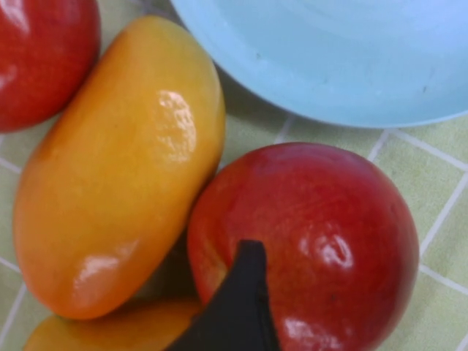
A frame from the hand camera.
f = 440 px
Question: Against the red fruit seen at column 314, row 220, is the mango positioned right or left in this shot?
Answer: left

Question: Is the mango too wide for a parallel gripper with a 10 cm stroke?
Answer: No.

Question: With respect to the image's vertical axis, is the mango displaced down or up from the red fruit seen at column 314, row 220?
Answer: up

